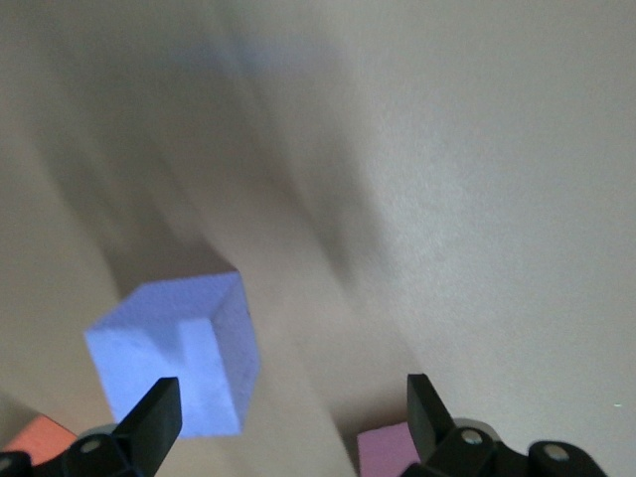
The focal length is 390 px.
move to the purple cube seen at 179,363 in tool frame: Left 2 in, then up 0 in, then forward 0 in.
